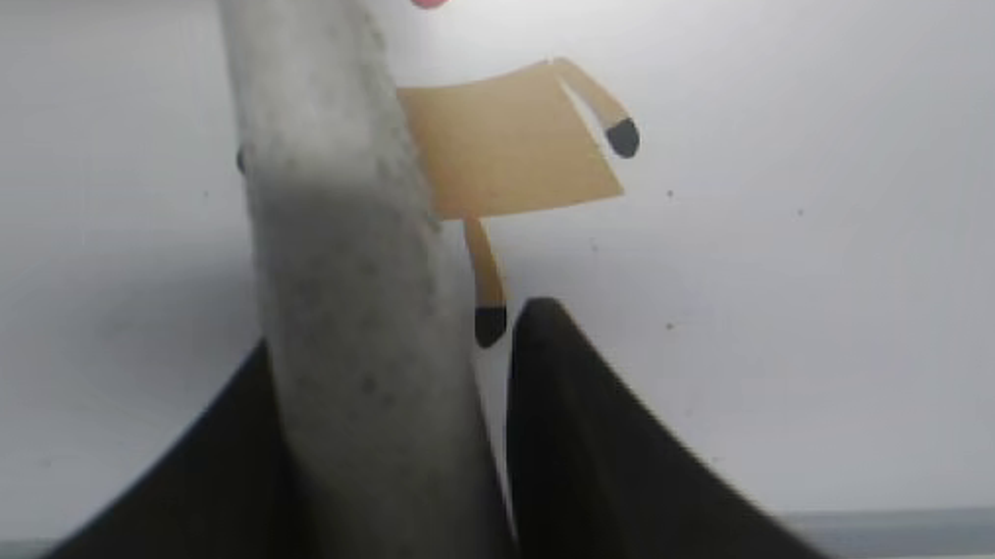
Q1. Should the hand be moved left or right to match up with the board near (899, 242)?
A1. right

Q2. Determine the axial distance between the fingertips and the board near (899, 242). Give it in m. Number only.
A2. 0.04

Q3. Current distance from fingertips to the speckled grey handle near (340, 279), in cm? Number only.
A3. 4

